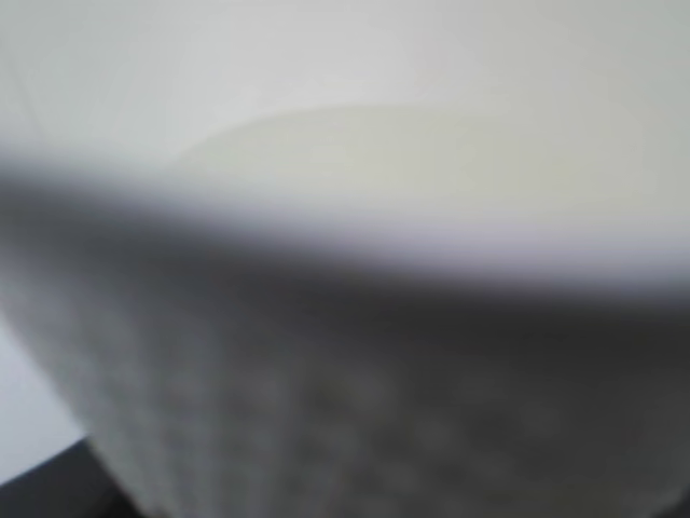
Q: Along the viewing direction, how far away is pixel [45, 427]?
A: approx. 0.213 m
